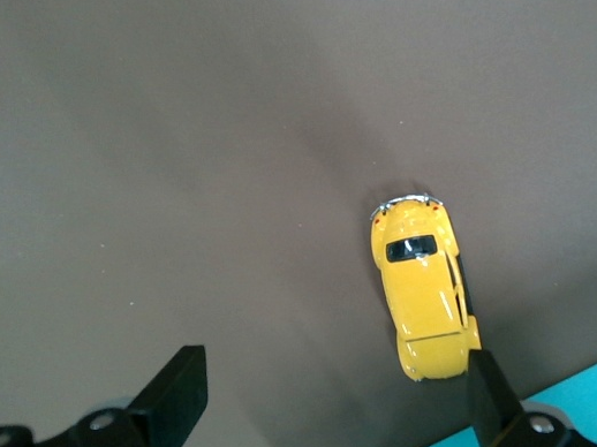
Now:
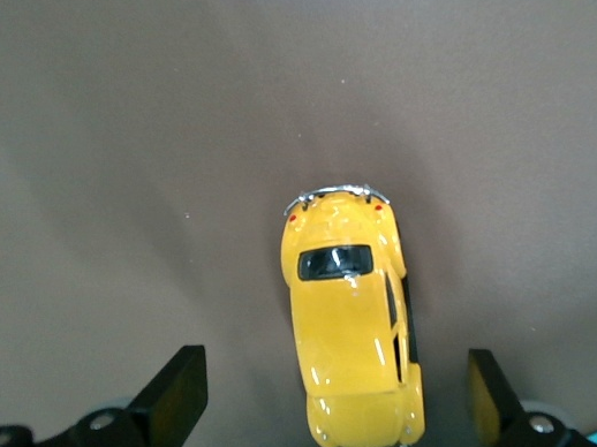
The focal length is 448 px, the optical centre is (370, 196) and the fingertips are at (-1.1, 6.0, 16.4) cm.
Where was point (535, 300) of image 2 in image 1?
[555, 263]
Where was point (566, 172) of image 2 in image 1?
[568, 168]
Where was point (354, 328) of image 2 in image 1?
[427, 293]
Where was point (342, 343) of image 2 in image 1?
[420, 303]
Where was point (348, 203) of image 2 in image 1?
[414, 207]
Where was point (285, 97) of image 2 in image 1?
[361, 137]
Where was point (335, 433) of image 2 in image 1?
[421, 368]
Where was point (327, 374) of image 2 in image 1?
[412, 327]
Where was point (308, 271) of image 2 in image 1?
[392, 256]
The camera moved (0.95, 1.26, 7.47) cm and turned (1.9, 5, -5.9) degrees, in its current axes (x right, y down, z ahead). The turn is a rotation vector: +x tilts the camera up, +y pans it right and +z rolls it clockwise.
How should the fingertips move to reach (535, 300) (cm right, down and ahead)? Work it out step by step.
Same point in image 1: (555, 263)
Lens distortion: small
Corrected for the turn = (555, 263) rotated by (-1.9, -5, 5.9) degrees = (503, 292)
Shift in x = 503 − 535 = -32 px
Pixels from centre = 503 − 370 = 133 px
Depth = (focal length × move right − pixels from centre × move ahead) ÷ shift = (448 × 0.95 − 133 × 7.47) ÷ (-32) = (425.6 − 993.51) ÷ (-32) = -567.91 ÷ (-32) = 17.7 cm
Right of the camera = (x − centre x) × depth ÷ focal length = (535 − 370) × 17.7 ÷ 448 = 6.5 cm
Down from the camera = (y − centre y) × depth ÷ focal length = (300 − 196) × 17.7 ÷ 448 = 4.1 cm
Offset = (right, down, depth) − fingertips = (6.5, 4.1, 17.7) − (-1.1, 6.0, 16.4) = (7.6, -1.9, 1.3) cm
Would closing now pinch that exact spot? no
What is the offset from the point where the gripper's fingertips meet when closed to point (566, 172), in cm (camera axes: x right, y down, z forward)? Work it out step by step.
Same point in image 1: (568, 168)
Lens distortion: small
Corrected for the turn = (568, 168) rotated by (-1.9, -5, 5.9) degrees = (524, 201)
Shift in x = 524 − 566 = -42 px
Pixels from centre = 524 − 370 = 154 px
Depth = (focal length × move right − pixels from centre × move ahead) ÷ shift = (448 × 0.95 − 154 × 7.47) ÷ (-42) = (425.6 − 1150.38) ÷ (-42) = -724.78 ÷ (-42) = 17.3 cm
Right of the camera = (x − centre x) × depth ÷ focal length = (566 − 370) × 17.3 ÷ 448 = 7.6 cm
Down from the camera = (y − centre y) × depth ÷ focal length = (172 − 196) × 17.3 ÷ 448 = -0.9 cm
Offset = (right, down, depth) − fingertips = (7.6, -0.9, 17.3) − (-1.1, 6.0, 16.4) = (8.7, -6.9, 0.9) cm
Would closing now pinch that exact spot? no
